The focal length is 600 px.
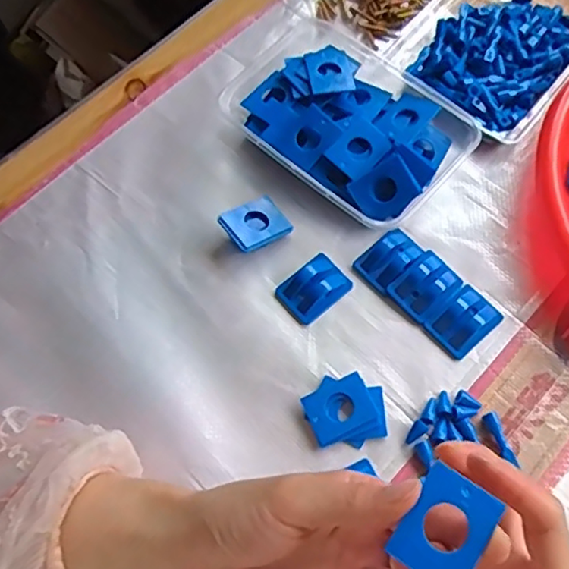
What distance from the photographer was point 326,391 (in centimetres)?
38.0

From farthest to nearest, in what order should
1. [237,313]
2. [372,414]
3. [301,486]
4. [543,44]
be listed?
[543,44] > [237,313] > [372,414] > [301,486]

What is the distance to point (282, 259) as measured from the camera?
42.3 cm

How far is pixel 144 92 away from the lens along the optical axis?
19.21 inches

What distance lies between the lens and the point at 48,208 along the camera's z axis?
45.4 centimetres

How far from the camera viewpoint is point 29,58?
3.976 feet

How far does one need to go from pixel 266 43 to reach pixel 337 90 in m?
0.101

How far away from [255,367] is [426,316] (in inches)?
4.70

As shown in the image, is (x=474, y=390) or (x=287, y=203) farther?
(x=287, y=203)

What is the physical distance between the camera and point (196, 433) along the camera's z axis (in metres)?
0.378

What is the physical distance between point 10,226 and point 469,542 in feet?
1.258

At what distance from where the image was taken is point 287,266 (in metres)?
0.421

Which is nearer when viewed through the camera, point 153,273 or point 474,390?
point 474,390

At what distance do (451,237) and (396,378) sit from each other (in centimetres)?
11.1

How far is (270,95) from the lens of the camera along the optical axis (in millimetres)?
457

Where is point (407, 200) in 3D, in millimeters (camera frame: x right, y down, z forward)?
(85, -58, 412)

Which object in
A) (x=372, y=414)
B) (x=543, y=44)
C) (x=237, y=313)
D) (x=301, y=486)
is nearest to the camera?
(x=301, y=486)

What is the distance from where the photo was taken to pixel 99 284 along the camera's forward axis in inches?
16.58

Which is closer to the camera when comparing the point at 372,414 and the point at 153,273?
the point at 372,414

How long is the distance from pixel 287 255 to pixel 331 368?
86 mm

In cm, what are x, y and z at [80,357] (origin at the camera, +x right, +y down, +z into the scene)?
(-13.3, 4.8, 39.8)

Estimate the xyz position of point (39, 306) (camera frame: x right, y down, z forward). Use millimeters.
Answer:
(-168, 16, 423)

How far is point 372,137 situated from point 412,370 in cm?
16.5
